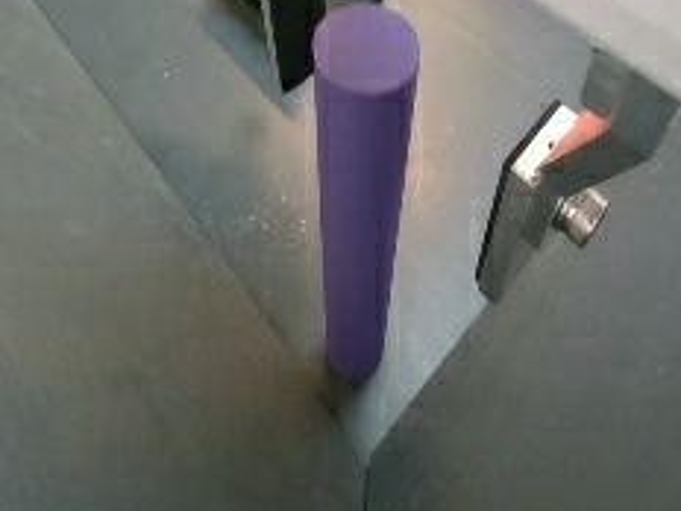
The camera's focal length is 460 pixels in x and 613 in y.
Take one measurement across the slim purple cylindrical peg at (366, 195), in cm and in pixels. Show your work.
Physical span ≈ 14.7 cm
Edge pixels: (366, 4), (366, 377)
Apparent span = 377 − 4 = 373 px
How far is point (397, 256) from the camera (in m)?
0.283
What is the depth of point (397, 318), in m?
0.265
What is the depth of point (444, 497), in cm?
17.5
